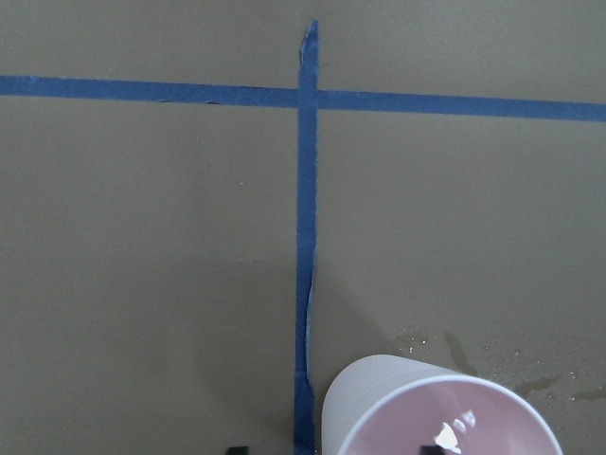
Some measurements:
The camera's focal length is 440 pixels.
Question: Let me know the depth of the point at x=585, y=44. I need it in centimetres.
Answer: 24.8 cm

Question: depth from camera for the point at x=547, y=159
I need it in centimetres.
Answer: 24.1 cm

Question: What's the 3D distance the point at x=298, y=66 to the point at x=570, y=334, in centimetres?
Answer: 20.3 cm

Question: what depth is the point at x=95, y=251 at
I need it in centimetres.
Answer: 21.4 cm

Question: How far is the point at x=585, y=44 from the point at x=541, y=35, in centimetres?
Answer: 2.7 cm

